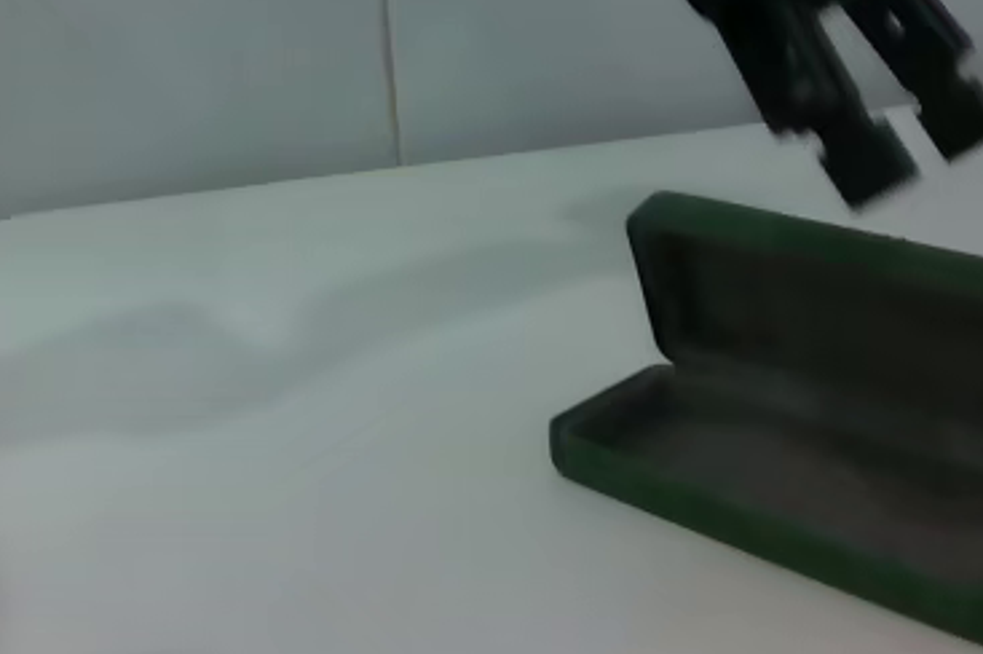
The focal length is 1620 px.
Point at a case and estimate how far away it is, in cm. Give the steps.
Position in the image: (885, 416)
Endpoints: (806, 575), (929, 249)
Span in the image = √((929 - 806)² + (575 - 249)²) = 348 px
Real span ≈ 11.2 cm
Depth = focal length · real span / span in the image = 1620 · 11.2 / 348 = 52.1 cm
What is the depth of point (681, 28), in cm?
85.4
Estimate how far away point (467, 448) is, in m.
0.56
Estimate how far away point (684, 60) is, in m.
0.86
